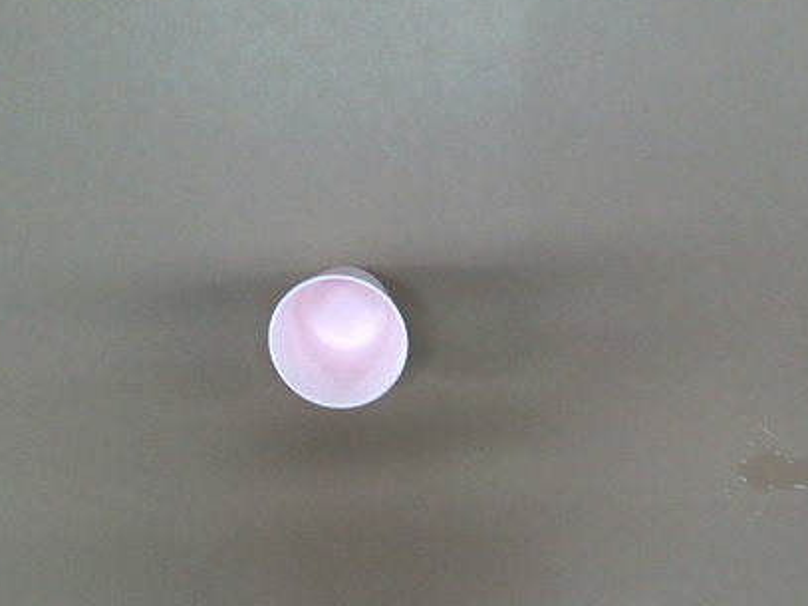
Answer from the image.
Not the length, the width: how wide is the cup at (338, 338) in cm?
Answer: 8.3
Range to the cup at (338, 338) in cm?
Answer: 50.1
